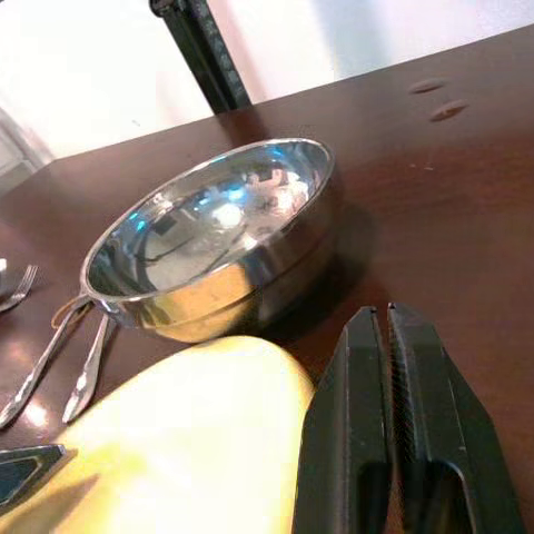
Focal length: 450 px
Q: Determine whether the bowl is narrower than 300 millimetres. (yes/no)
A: yes
